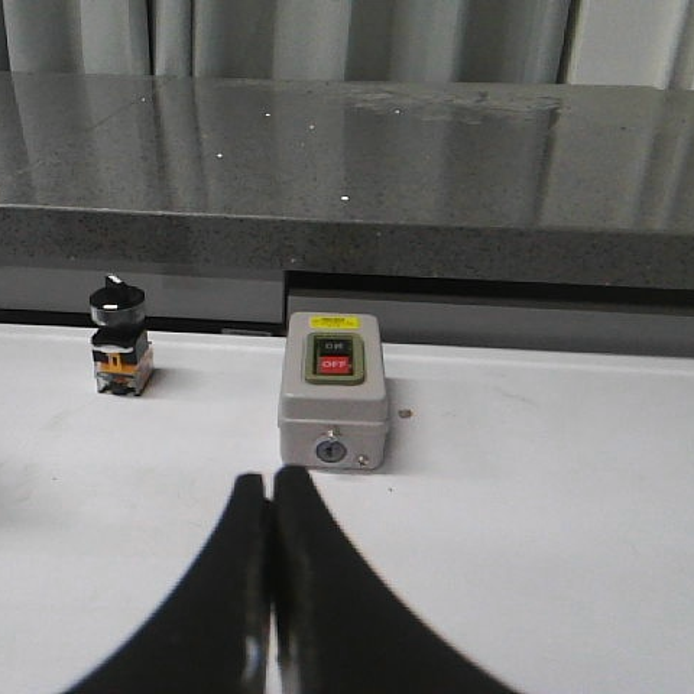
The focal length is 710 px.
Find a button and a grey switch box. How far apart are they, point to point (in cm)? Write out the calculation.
Button: pixel (336, 365), depth ≈ 39.9 cm
Grey switch box: pixel (333, 415), depth ≈ 38.1 cm
Gap in the image plane ≈ 2.6 cm
Depth gap = 39.9 - 38.1 = 1.8 cm
Distance = sqrt(gap in the image plane^2 + depth gap^2) = sqrt(2.6^2 + 1.8^2) = 3.2 cm
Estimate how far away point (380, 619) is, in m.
0.072
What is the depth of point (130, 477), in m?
0.396
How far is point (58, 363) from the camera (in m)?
0.503
